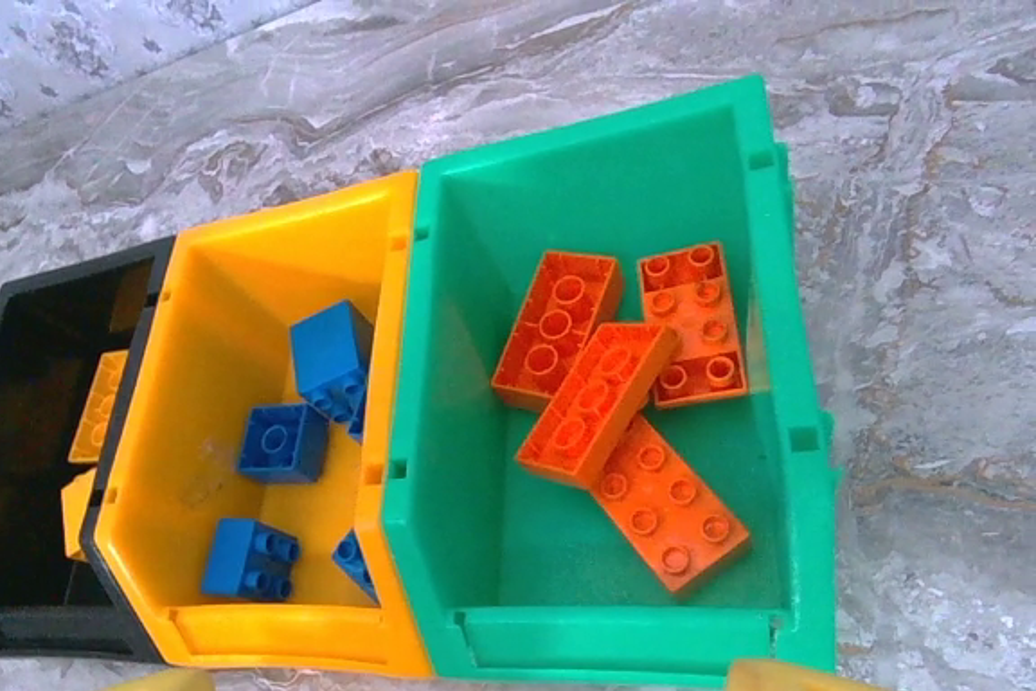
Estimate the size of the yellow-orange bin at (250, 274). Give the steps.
True size ≈ 18.2 cm
Edge pixels: (251, 214), (264, 665)
Size in pixels = √((264 - 251)² + (665 - 214)²) = 451 px
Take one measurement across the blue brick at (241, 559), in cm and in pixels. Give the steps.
True size ≈ 3.4 cm
Edge pixels: (210, 552), (289, 570)
Size in pixels = √((289 - 210)² + (570 - 552)²) = 81 px
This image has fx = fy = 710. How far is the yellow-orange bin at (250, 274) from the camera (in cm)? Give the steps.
Depth = focal length × true size / size in pixels = 710 × 18.2 / 451 = 28.7 cm
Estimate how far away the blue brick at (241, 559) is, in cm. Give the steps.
Depth = focal length × true size / size in pixels = 710 × 3.4 / 81 = 29.8 cm
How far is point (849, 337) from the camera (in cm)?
25.4
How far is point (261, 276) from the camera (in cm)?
31.7
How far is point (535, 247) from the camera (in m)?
0.29
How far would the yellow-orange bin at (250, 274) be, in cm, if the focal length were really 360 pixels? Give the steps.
Depth = focal length × true size / size in pixels = 360 × 18.2 / 451 = 14.5 cm
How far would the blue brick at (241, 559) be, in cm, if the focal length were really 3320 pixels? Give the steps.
Depth = focal length × true size / size in pixels = 3320 × 3.4 / 81 = 139.4 cm
